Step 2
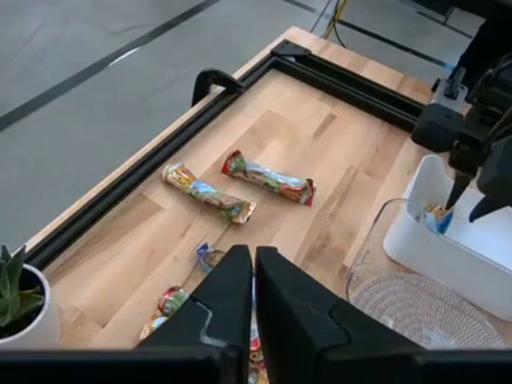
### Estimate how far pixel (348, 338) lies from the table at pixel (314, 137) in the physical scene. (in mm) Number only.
624

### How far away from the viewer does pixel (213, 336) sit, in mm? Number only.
60

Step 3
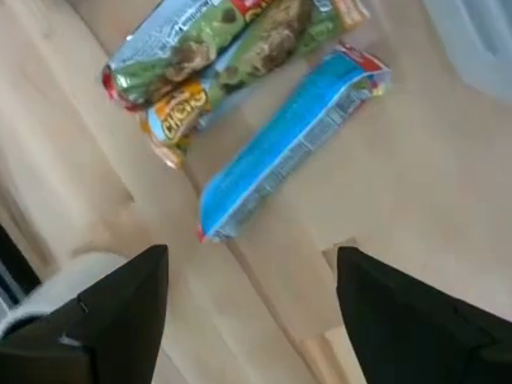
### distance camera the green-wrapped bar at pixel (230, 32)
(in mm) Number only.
206

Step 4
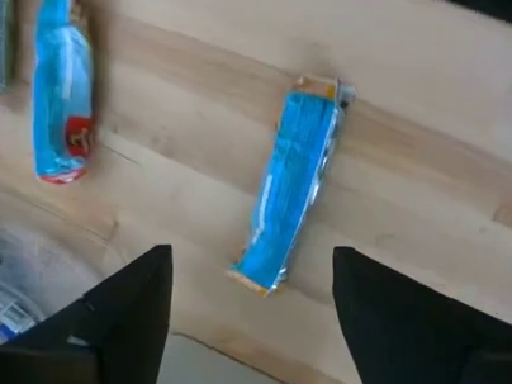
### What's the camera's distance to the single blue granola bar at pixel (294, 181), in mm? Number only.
236

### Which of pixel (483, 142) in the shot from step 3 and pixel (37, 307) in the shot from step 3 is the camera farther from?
pixel (483, 142) in the shot from step 3

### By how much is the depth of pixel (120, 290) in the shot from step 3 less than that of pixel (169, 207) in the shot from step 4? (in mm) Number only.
192

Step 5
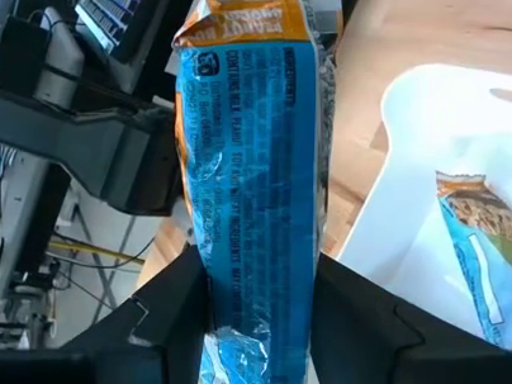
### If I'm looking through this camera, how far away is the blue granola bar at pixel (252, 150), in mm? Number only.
80

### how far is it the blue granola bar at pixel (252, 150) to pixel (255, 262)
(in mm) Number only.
24

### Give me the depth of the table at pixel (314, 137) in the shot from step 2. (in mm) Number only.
672

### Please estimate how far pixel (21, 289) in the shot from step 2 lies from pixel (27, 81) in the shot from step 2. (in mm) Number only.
1885

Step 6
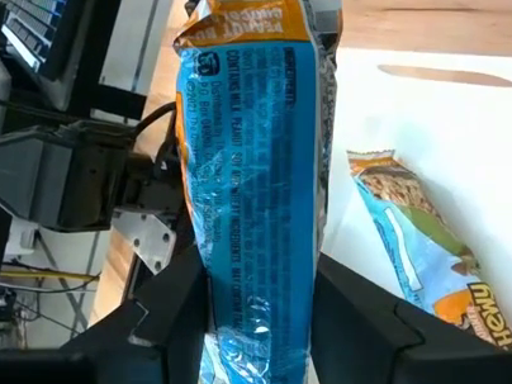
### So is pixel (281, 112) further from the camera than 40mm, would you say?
yes

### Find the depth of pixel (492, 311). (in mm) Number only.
189

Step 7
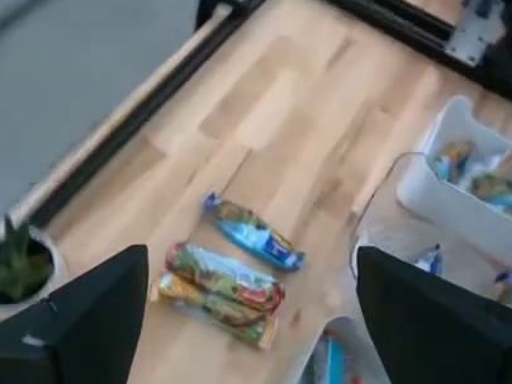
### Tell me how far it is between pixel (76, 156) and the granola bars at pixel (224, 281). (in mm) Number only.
224

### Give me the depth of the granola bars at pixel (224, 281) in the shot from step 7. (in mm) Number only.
423

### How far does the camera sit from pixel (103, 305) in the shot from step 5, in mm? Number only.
2871

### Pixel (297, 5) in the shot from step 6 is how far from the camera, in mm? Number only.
79

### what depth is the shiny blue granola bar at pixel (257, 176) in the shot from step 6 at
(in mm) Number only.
79

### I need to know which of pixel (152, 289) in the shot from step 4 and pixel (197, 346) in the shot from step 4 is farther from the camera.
pixel (197, 346) in the shot from step 4

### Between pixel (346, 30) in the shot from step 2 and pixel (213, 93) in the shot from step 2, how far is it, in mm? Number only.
2462

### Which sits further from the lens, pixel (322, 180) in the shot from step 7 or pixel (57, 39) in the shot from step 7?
pixel (57, 39) in the shot from step 7

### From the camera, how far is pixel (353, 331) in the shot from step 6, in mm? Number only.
73

